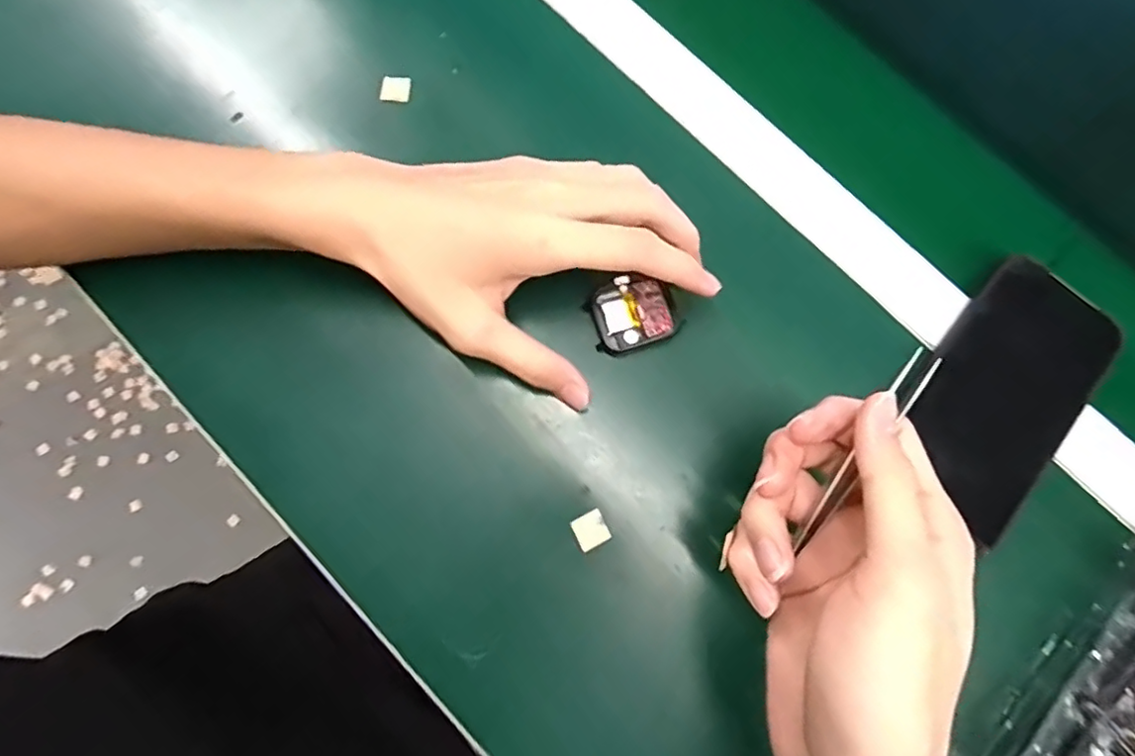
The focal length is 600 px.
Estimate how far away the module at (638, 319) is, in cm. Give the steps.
Opposite edges: (595, 327), (672, 299)
True size: about 4.4 cm
Apparent size = sqrt((672 - 595)^2 + (327 - 299)^2) = 82 px
Distance = focal length * true size / apparent size = 600 * 4.4 / 82 = 32.2 cm
